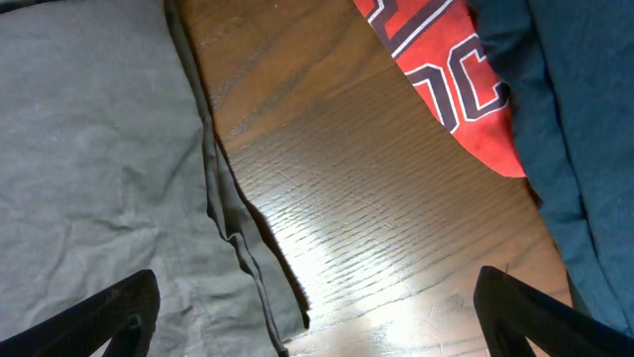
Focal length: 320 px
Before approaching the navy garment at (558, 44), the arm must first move 0.119 m right and 0.066 m up.
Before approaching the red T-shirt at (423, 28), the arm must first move 0.060 m right and 0.073 m up.
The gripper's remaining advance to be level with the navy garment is 0.098 m.
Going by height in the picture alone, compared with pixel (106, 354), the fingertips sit higher.
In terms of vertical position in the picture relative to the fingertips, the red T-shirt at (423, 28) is further up.
